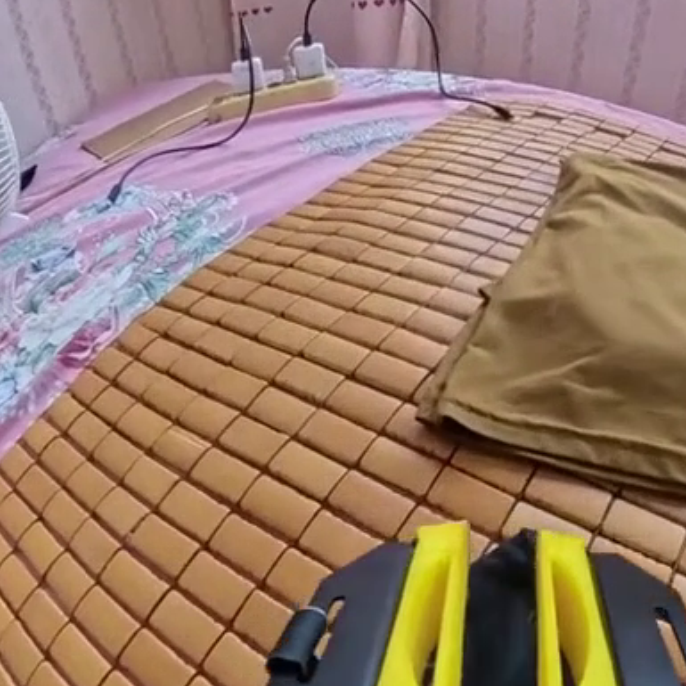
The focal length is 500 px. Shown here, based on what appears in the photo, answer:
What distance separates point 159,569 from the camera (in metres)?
0.28

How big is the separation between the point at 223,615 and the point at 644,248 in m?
0.41

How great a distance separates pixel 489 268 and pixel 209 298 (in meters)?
0.25

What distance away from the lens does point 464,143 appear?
65.8 cm

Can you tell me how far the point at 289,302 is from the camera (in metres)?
0.45

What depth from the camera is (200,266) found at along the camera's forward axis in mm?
537

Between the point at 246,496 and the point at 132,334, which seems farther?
the point at 132,334

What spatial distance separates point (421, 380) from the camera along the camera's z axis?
34.3 cm

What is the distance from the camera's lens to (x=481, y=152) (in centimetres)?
62.9

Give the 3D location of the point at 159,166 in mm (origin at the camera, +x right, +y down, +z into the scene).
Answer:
(-309, -302, 837)

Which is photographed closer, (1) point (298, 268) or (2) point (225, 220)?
(1) point (298, 268)

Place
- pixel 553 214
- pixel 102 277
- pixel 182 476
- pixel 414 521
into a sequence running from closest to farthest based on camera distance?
pixel 414 521
pixel 182 476
pixel 553 214
pixel 102 277

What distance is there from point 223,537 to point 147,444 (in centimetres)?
11.3

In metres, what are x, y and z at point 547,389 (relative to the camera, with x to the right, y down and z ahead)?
(0.125, 0.024, 0.294)

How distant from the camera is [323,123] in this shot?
2.658 ft

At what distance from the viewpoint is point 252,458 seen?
32.7 centimetres

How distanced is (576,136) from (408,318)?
0.46 metres

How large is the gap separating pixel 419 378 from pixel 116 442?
0.764 feet

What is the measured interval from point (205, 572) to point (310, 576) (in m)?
0.07

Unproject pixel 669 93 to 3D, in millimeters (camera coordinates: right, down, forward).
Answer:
(791, -764, 1158)

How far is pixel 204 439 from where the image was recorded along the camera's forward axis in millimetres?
354

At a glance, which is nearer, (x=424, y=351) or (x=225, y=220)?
(x=424, y=351)

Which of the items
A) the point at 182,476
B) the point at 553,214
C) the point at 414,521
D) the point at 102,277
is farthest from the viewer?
the point at 102,277
